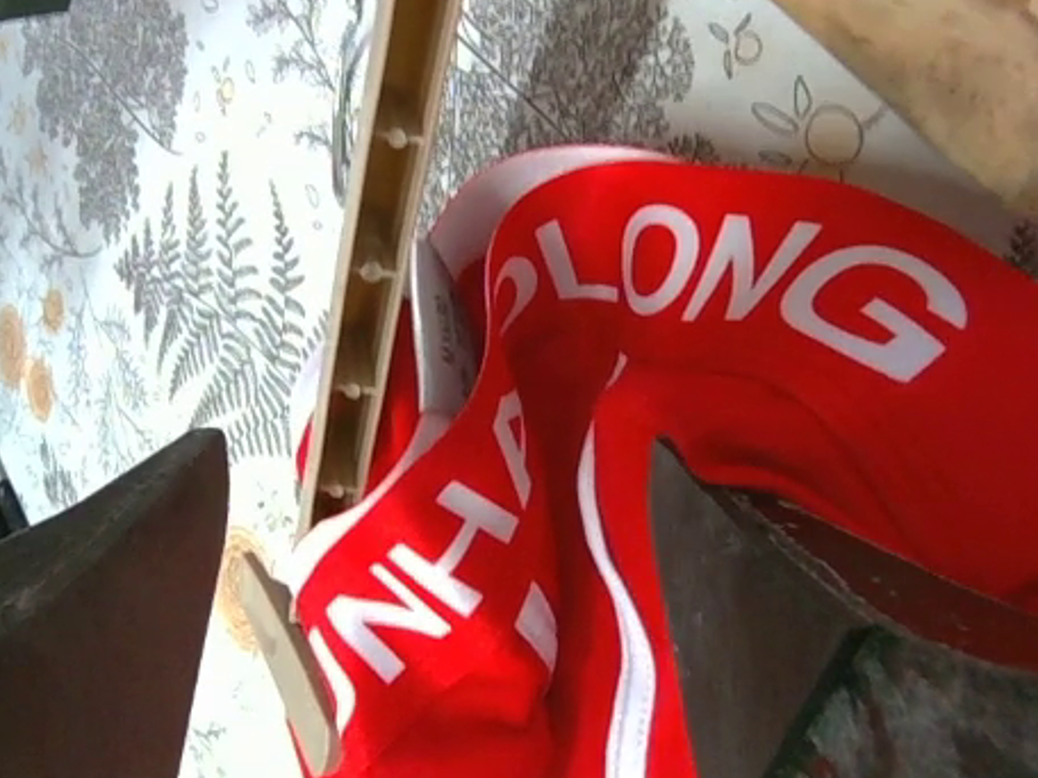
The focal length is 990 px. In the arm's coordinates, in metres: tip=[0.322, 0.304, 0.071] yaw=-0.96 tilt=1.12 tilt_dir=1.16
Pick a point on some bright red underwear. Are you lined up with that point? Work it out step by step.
Bright red underwear: at (745, 344)
Where the gripper would land if it went straight down: (578, 431)
Error right in the image ≈ 0.034 m
Error up in the image ≈ 0.015 m
Image right, in the arm's axes = (cos(yaw), sin(yaw)) = (cos(-0.96), sin(-0.96)) = (0.574, -0.819)
Image up, in the arm's axes = (-sin(yaw), cos(yaw)) = (0.819, 0.574)
Move = error right × image right + error up × image up = 0.034 × (0.574, -0.819) + 0.015 × (0.819, 0.574) = (0.032, -0.019) m
Target = tip + move = (0.322, 0.304) + (0.032, -0.019) = (0.354, 0.285) m
Distance to move = √(0.032² + (-0.019)²) = 0.037 m
Lined up (within 0.02 m)? 0.037 ≥ 0.02, so no
